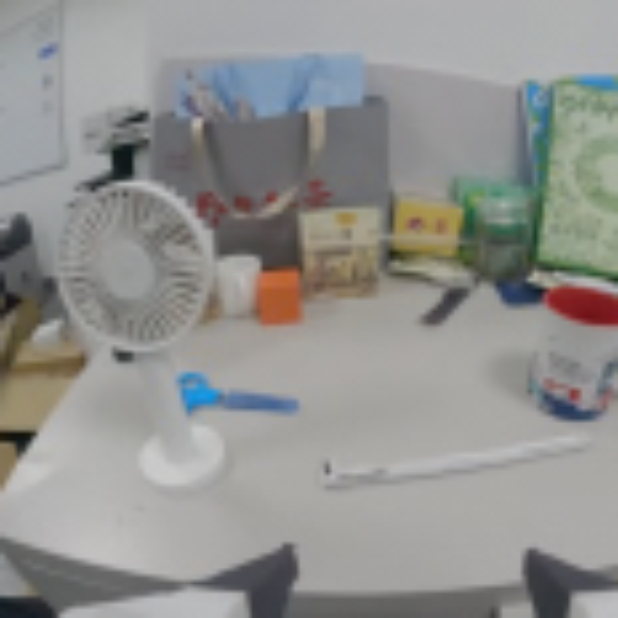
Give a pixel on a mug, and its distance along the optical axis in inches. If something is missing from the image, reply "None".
(588, 354), 12.5in
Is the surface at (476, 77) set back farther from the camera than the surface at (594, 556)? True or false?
True.
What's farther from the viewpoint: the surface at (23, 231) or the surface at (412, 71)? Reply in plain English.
For the surface at (23, 231) versus the surface at (412, 71), the deeper object is the surface at (23, 231).
